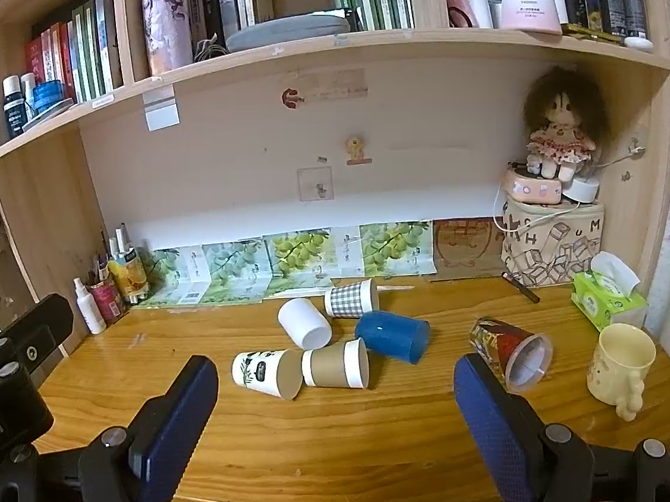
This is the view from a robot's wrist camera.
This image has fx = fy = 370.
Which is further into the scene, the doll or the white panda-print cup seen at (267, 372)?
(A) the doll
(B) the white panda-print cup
A
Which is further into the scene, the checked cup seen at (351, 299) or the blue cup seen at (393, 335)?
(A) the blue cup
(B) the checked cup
B
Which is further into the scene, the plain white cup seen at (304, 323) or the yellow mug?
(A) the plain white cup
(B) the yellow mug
A
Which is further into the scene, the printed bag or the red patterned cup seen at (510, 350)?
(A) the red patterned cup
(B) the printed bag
B
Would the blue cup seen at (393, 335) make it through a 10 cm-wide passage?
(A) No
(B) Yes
B
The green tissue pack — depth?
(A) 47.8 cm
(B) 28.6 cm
A
